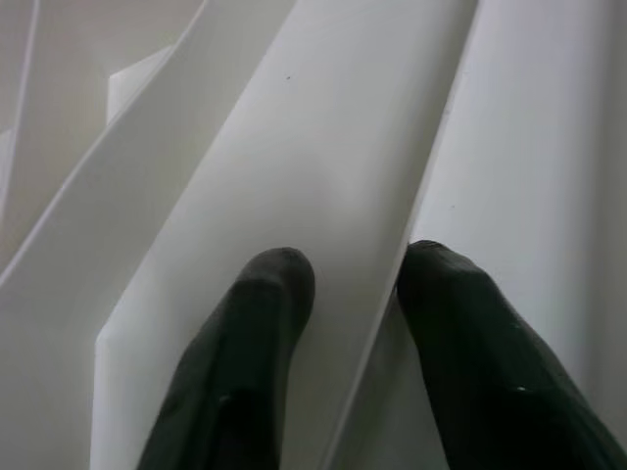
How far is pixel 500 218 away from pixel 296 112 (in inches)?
3.19

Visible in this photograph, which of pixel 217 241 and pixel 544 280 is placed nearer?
pixel 544 280

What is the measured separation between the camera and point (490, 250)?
102 mm

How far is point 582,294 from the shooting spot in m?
0.096

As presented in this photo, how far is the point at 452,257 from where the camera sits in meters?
0.082

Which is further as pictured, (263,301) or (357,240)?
(357,240)

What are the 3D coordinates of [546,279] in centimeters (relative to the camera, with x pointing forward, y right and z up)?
(10.1, 5.9, -1.2)

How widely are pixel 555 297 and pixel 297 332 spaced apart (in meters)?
0.066

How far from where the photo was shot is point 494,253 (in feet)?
0.336

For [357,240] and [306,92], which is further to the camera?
[306,92]

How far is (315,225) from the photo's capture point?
0.122 metres

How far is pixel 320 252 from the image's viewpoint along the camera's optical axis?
0.385 feet

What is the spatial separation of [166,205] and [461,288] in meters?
0.106

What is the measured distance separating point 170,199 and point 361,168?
0.067 metres

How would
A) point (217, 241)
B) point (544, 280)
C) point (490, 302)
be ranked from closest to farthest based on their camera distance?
point (490, 302)
point (544, 280)
point (217, 241)

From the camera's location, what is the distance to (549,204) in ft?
0.373

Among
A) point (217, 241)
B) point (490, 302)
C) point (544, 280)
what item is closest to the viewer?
point (490, 302)

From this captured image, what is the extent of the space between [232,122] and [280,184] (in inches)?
1.62

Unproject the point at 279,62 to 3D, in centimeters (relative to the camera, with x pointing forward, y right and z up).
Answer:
(16.8, -1.6, 7.3)

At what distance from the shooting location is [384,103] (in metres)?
0.143

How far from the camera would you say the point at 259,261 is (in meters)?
0.086

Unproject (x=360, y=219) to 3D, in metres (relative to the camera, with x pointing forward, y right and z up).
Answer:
(0.117, 0.013, 0.004)
